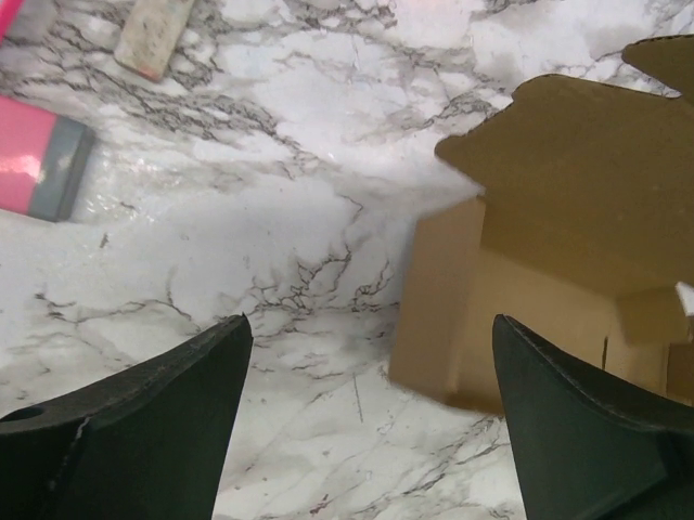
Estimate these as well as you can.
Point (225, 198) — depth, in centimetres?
It's about 24.2 cm away.
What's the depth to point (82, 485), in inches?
Close to 2.8 in.
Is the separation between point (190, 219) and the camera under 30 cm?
Yes.
